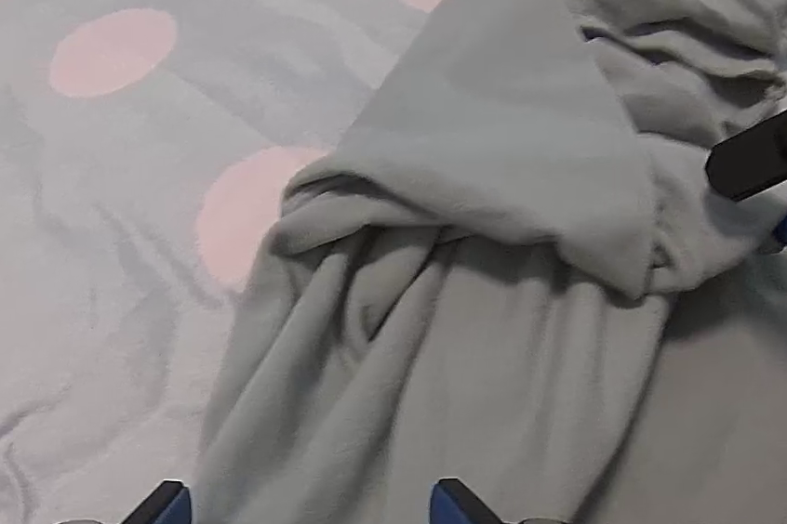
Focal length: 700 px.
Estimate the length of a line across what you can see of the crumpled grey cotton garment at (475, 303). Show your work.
Physical span ≈ 14.2 cm
Edge pixels: (285, 197), (640, 395)
Apparent span = √((640 − 285)² + (395 − 197)²) = 406 px
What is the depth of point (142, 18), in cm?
36.3
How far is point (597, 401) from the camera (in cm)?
21.8
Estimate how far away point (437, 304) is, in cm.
23.7
